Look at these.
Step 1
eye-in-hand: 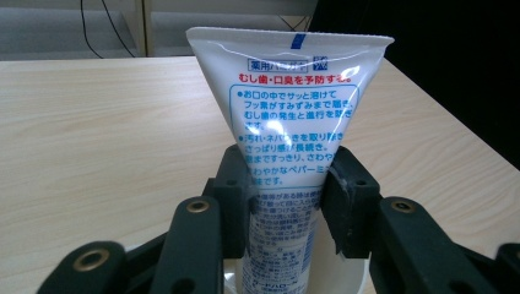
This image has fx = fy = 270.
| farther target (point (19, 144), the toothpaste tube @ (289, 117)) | point (19, 144) |
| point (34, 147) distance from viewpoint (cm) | 22 |
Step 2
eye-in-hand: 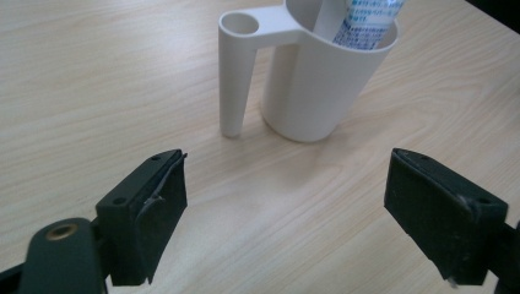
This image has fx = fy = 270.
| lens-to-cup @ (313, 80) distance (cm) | 17 |
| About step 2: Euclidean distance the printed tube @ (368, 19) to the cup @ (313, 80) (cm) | 4 |
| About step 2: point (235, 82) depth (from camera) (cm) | 16 |
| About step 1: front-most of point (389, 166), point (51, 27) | point (389, 166) |
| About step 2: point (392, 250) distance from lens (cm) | 19 |
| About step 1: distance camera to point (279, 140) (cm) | 8 |
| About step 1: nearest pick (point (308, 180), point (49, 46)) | point (308, 180) |
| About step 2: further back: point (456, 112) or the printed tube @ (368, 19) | point (456, 112) |
